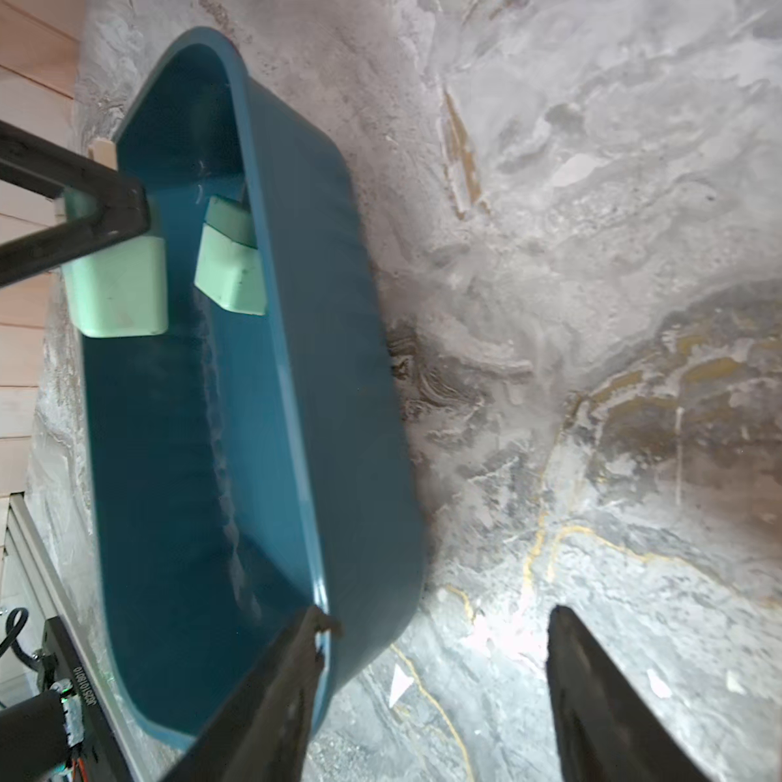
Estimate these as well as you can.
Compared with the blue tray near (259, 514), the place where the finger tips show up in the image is lower.
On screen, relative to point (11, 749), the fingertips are higher.
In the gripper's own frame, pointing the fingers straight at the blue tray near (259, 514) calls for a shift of 10 centimetres left and 8 centimetres down.
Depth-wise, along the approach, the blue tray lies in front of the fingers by 12 centimetres.
